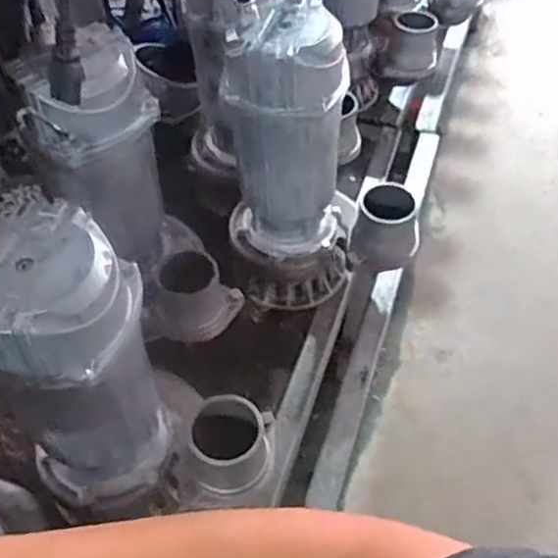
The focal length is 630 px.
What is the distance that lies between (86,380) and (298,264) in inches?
16.94

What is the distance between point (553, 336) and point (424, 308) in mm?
414

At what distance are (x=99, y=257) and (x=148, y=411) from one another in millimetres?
197

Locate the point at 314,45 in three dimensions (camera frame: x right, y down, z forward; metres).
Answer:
(0.035, -0.231, 0.632)

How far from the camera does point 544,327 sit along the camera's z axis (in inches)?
79.08

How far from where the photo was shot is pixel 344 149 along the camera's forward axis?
0.96m

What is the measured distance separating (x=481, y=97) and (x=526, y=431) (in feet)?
5.30

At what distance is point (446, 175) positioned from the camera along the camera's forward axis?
7.792 ft

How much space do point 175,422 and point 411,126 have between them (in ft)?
2.41

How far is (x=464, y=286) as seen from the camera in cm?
202.2

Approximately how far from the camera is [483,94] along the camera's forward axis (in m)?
2.71

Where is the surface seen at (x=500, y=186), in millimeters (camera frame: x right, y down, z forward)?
(787, -326, 2265)

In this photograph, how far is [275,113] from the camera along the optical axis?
2.154 ft

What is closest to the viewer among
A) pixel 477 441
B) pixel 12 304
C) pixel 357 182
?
pixel 12 304

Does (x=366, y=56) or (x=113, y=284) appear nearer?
(x=113, y=284)

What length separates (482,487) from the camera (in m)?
1.57

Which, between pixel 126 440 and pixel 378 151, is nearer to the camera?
pixel 126 440

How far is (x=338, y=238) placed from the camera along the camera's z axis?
87.4 cm

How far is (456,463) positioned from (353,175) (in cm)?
88.0

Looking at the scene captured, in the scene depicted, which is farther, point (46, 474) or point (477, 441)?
point (477, 441)

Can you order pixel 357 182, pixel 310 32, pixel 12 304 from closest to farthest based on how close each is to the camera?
1. pixel 12 304
2. pixel 310 32
3. pixel 357 182

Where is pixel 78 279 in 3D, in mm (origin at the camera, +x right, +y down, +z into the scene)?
(-138, 0, 438)

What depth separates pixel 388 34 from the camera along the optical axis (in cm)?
110.6
